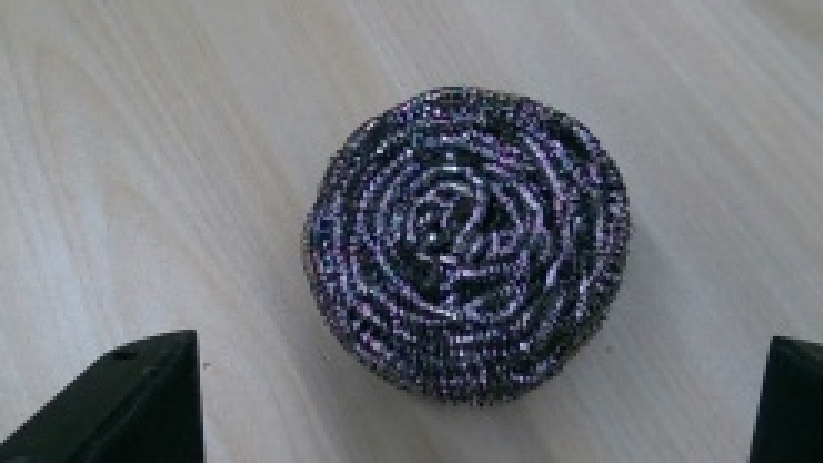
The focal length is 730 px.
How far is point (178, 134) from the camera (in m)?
0.174
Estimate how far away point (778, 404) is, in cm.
9.1
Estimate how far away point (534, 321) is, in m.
0.124
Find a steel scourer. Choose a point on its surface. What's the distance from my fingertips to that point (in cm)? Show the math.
Where the fingertips would meet: at (462, 358), depth ~ 11.2 cm
Steel scourer: at (468, 244), depth ~ 12.5 cm
Forward = object depth - fingertip depth = 12.5 - 11.2 = 1.3 cm
Right of the fingertips ~ 0.2 cm
Down from the fingertips ~ -1.9 cm
Straight-line distance = sqrt(forward**2 + right**2 + down**2) = sqrt(1.3**2 + 0.2**2 + (-1.9)**2) = 2.3 cm
